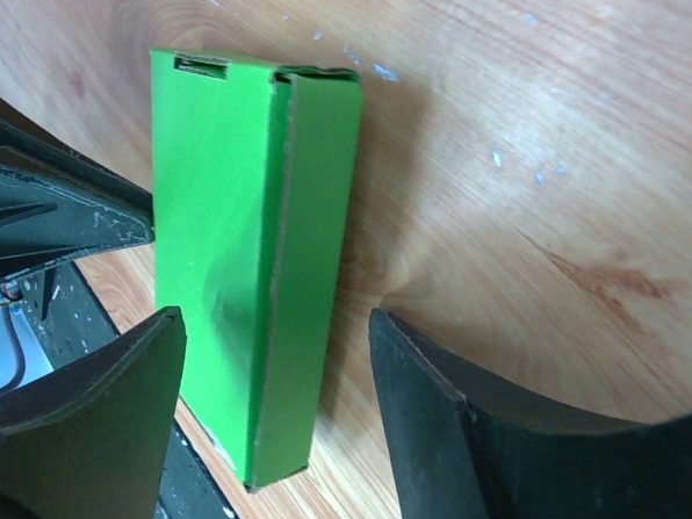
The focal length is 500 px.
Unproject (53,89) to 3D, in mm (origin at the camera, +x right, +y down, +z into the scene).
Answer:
(-172, -100, 273)

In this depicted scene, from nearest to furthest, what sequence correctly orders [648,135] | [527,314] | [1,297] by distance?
[648,135] < [527,314] < [1,297]

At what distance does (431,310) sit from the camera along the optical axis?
5.59 inches

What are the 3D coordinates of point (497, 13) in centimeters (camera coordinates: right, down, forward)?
(3.3, -5.4, 11.4)

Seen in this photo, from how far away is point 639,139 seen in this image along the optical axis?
103mm

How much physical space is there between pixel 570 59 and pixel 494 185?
30mm

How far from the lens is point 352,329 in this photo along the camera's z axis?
162mm

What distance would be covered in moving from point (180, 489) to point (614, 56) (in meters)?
0.278

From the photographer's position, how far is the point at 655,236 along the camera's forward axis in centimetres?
10.5

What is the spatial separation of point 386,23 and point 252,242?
0.066 meters

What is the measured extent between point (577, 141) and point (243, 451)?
0.123m

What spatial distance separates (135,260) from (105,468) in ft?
0.634

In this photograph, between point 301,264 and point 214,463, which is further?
point 214,463

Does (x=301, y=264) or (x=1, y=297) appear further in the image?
(x=1, y=297)

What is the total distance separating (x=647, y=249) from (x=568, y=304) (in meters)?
0.020

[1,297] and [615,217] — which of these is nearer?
[615,217]

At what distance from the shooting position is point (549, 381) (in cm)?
12.5

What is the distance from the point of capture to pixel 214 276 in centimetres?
14.7

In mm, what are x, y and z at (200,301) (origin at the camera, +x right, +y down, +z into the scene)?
(-48, 14, 158)

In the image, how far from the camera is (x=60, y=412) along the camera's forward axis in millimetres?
66

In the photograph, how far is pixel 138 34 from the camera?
204 mm

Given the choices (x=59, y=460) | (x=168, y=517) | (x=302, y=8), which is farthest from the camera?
(x=168, y=517)

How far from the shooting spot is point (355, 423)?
0.171m
